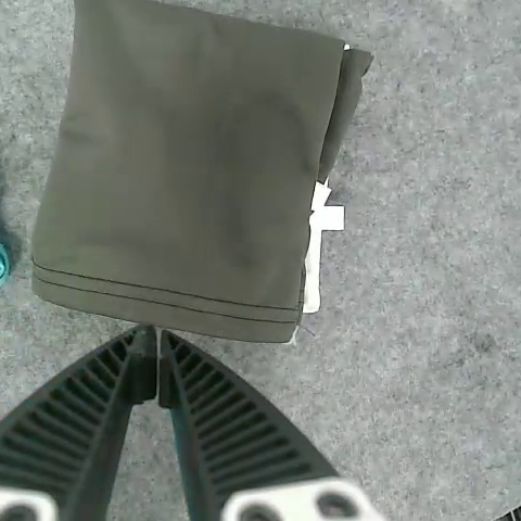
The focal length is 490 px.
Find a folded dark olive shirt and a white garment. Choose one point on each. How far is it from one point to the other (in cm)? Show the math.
Folded dark olive shirt: at (190, 163), depth: about 25.6 cm
White garment: at (317, 234), depth: about 27.4 cm
Offset in the image plane: about 8.0 cm
Depth offset = 27.4 - 25.6 = 1.8 cm
Total distance = sqrt(offset in the image plane^2 + depth offset^2) = sqrt(8.0^2 + 1.8^2) = 8.2 cm
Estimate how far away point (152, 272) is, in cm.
25.3
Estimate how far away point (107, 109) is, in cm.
25.3
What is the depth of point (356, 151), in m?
0.304
